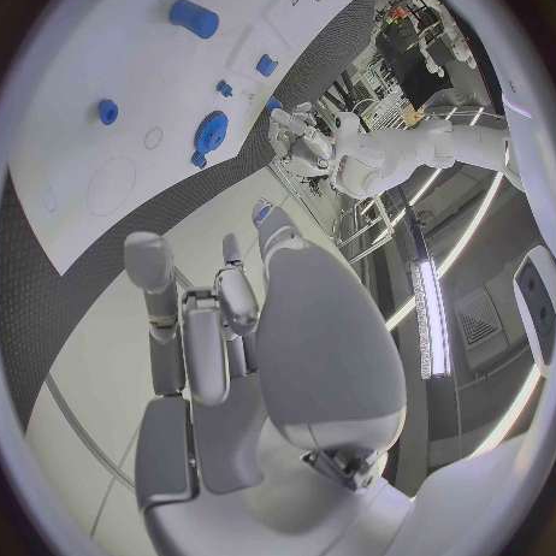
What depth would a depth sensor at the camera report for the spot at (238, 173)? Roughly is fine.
About 519 mm
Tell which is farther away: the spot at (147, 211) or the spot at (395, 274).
The spot at (395, 274)
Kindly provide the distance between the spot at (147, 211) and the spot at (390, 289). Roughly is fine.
About 3035 mm
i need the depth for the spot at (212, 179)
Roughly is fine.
About 376 mm
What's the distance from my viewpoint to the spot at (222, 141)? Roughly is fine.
About 227 mm
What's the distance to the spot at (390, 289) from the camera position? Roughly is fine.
About 2377 mm
